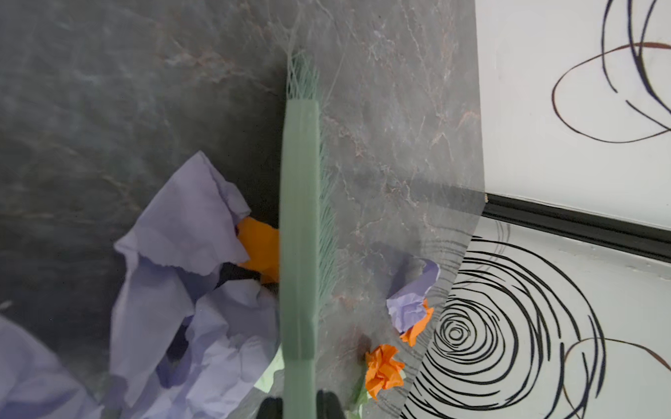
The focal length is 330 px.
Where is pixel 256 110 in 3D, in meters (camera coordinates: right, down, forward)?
(-0.035, -0.039, 0.141)

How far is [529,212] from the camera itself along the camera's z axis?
579mm

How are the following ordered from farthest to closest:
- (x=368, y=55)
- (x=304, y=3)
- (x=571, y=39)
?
1. (x=571, y=39)
2. (x=368, y=55)
3. (x=304, y=3)

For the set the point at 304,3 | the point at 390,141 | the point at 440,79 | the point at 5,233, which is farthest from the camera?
the point at 440,79

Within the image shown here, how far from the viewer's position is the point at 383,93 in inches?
8.87

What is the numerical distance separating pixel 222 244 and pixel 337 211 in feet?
0.316

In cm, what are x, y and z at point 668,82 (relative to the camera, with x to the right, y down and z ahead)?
(31.0, -11.1, 36.0)

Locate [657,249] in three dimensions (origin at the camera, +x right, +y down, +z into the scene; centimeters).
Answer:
(42.6, 5.1, 50.0)

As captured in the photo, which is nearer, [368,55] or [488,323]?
[368,55]

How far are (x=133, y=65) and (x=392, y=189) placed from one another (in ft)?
0.669

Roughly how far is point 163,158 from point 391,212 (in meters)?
0.197

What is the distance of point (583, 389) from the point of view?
0.463 m

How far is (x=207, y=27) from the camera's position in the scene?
11.5cm

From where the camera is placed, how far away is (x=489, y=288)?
56.3 centimetres

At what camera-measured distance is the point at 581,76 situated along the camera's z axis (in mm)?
386

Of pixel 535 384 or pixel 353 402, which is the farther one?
pixel 535 384

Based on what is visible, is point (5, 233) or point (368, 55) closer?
point (5, 233)

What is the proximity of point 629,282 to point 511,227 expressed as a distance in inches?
6.19

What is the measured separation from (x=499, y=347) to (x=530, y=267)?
131 mm

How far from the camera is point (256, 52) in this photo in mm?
135

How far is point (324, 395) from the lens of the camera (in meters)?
0.088

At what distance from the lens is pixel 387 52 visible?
8.60 inches

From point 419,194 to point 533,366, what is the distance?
1.109ft
